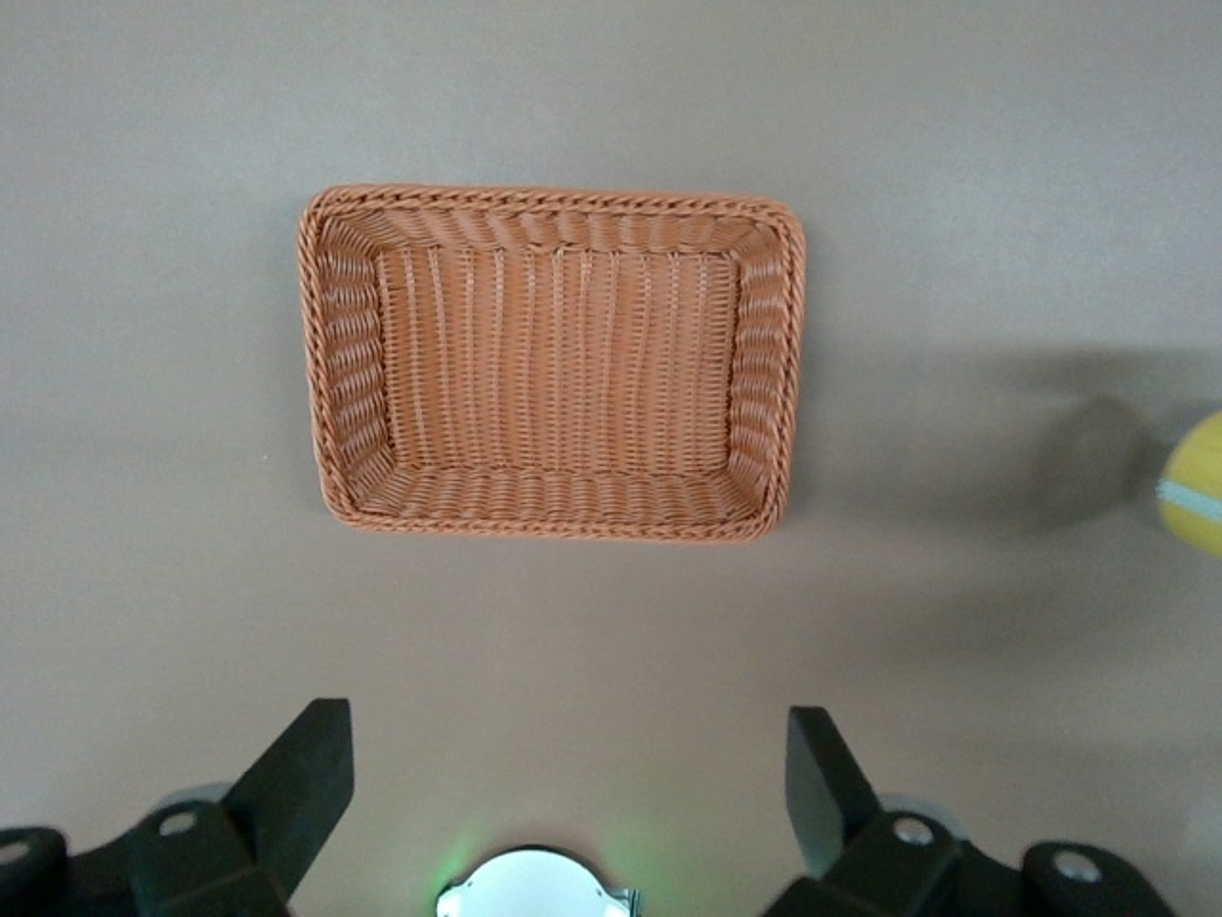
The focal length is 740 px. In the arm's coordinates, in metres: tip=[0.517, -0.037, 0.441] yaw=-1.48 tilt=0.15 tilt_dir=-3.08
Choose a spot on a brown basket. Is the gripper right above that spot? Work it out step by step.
Brown basket: at (541, 362)
Going straight down, the gripper lands at: (605, 417)
Offset right in the image: about -0.050 m
Offset up in the image: about 0.046 m
Image right, in the arm's axes = (cos(yaw), sin(yaw)) = (cos(-1.48), sin(-1.48)) = (0.091, -0.996)
Image up, in the arm's axes = (-sin(yaw), cos(yaw)) = (0.996, 0.091)
Move = offset right * image right + offset up * image up = -0.050 * (0.091, -0.996) + 0.046 * (0.996, 0.091) = (0.041, 0.054) m
Goal = tip + move = (0.517, -0.037) + (0.041, 0.054) = (0.558, 0.017) m
Length of the move = sqrt(0.041^2 + 0.054^2) = 0.068 m
Lined up (within 0.02 m)? 0.068 >= 0.02, so no
